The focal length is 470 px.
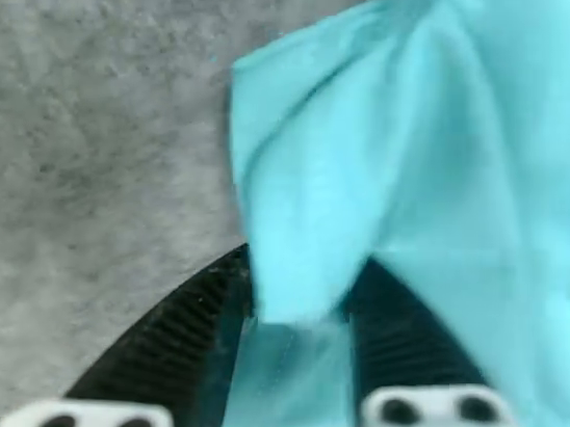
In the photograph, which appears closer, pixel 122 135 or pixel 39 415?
pixel 39 415

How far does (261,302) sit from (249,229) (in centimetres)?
2.0

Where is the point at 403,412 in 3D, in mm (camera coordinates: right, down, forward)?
(19, 33, 79)

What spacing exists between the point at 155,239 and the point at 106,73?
42 mm

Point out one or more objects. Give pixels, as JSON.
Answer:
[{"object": "teal shirt", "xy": [466, 138]}]

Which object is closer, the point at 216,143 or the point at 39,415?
the point at 39,415

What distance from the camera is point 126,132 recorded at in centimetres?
10.7

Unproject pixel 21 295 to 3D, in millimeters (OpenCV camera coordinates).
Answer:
(-72, 22, 132)

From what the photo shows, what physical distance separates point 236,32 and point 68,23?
0.112 ft

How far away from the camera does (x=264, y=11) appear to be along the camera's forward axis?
0.303ft

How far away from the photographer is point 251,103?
0.334 feet

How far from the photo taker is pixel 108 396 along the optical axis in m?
0.081

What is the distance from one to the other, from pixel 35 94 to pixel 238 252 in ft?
0.191

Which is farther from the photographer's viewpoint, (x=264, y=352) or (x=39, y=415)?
(x=264, y=352)

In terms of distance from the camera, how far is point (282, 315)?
120 mm

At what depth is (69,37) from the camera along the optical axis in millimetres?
97

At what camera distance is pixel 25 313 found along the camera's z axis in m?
0.135

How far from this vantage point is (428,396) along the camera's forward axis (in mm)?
80
